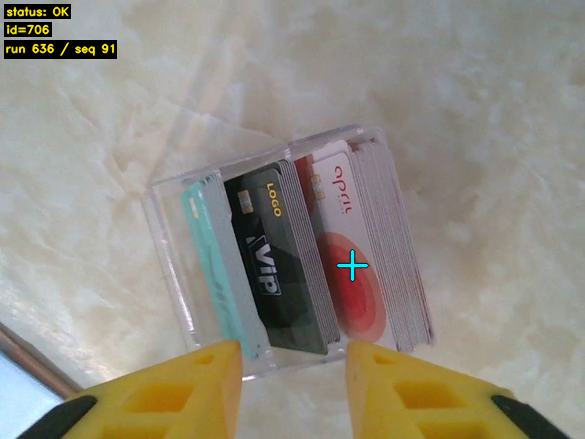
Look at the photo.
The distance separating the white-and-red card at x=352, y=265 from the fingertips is 6.8 cm.
